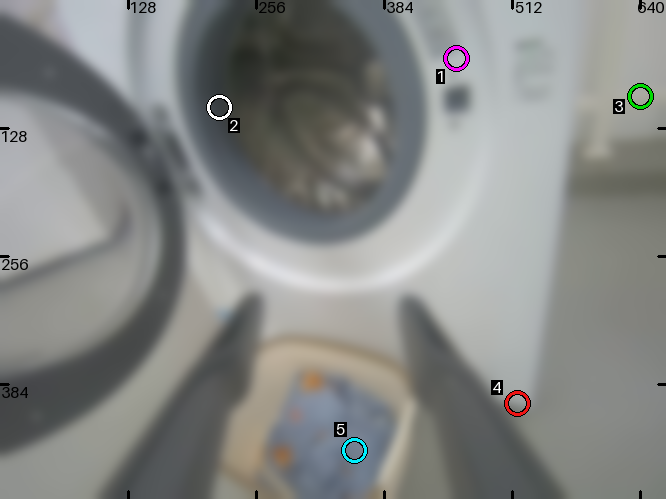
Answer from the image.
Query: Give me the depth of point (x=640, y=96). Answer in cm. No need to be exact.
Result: Approximately 89 cm.
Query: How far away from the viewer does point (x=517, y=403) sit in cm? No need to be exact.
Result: Roughly 48 cm from the viewpoint.
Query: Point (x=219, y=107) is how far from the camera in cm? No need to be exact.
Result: Estimated at 46 cm.
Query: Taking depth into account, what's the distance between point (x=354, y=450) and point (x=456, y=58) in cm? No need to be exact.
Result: Somewhere around 46 cm.
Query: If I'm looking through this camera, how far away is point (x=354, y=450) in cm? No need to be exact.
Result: Somewhere near 44 cm.
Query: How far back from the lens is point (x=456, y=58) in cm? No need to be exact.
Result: Somewhere near 30 cm.
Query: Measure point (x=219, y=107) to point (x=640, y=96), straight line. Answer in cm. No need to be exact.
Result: Somewhere around 109 cm.
